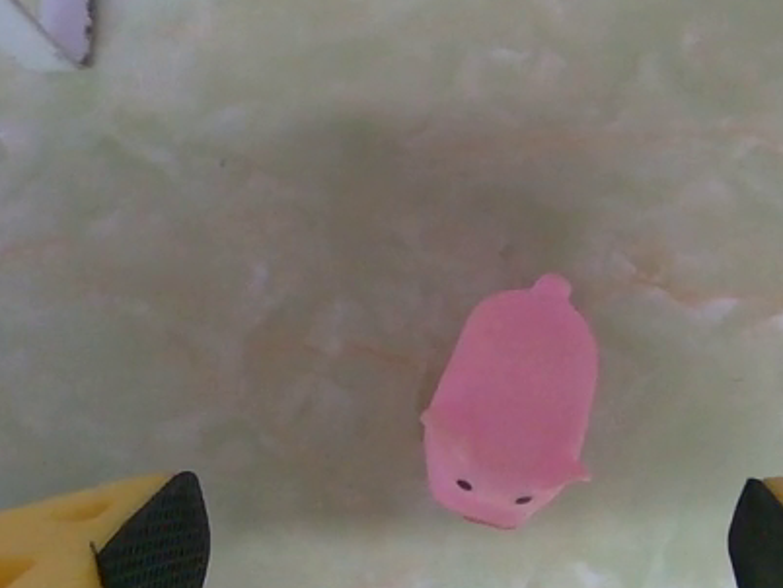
[request] what length is the pink pig toy
[reply] ~44 mm
[request] From the camera, how far is the white metal frame rail?
[reply] ~163 mm
[request] How wide do my fingers need to spread to hold the pink pig toy?
[reply] ~31 mm
